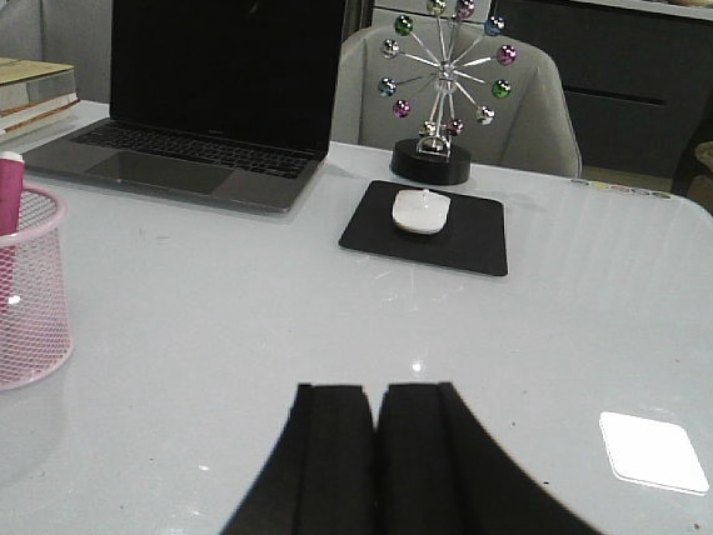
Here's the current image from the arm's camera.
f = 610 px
Looking at this photo, is point [354, 433] or point [412, 238] farther from where the picture was taken?
Point [412, 238]
Now find how far point [533, 525] is from point [412, 238]. No need to be exact.
55 centimeters
Which object lies further away from the lens, point [277, 415] or point [207, 338]?
Point [207, 338]
Depth to point [533, 525], please. No need to be exact.
8 centimeters
What depth does the camera see point [613, 313] at? No need to be exact.
52 centimeters
is point [310, 150] further away than 38 centimeters from cam
Yes
